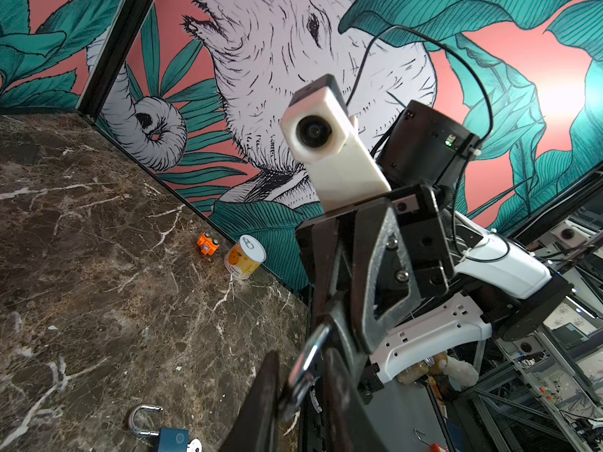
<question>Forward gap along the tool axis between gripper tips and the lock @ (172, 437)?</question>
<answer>99 millimeters</answer>
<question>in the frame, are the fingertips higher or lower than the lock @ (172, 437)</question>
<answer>higher</answer>
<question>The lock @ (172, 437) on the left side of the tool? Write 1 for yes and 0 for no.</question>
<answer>1</answer>
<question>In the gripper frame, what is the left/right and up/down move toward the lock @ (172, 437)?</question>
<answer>146 millimeters left / 260 millimeters down</answer>
